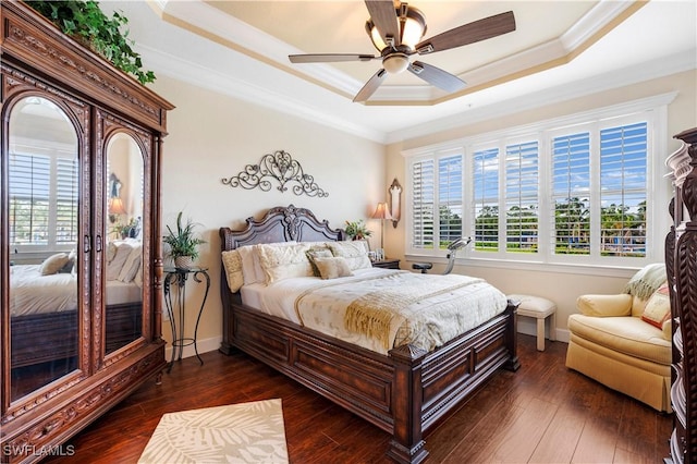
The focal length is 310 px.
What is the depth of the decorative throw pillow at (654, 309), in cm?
254.9
